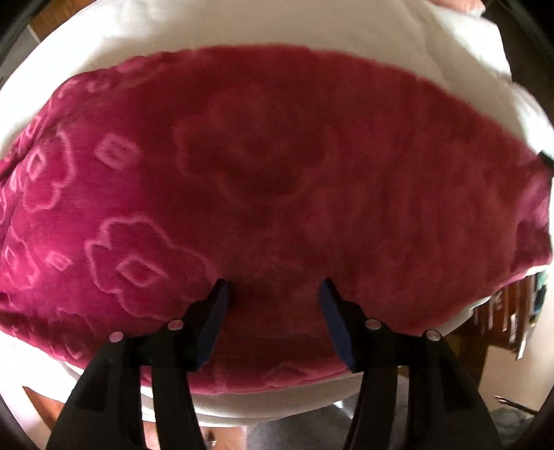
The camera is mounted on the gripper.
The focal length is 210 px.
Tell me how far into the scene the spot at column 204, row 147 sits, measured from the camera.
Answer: ~10.0 centimeters.
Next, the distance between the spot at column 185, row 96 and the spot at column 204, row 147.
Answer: ~3.4 centimeters.
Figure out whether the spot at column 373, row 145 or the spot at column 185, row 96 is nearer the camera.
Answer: The spot at column 185, row 96.
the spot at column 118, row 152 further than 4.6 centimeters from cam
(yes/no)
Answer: Yes.
